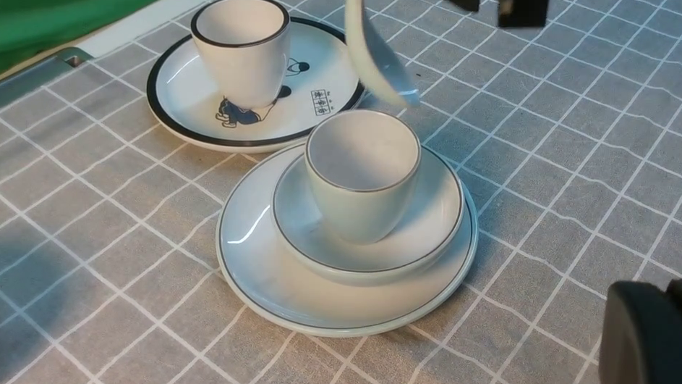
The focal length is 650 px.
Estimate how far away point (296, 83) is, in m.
0.597
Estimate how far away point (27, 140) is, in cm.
54.3
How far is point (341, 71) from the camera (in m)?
0.604
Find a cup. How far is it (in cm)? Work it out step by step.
Position in the image: (361, 145)
Edge pixels: (346, 240), (371, 110)
Size in pixels = √((371 - 346)² + (240 - 110)²) = 132 px
Physical size ≈ 8.8 cm
Depth = focal length × physical size / size in pixels = 650 × 8.8 / 132 = 43.3 cm
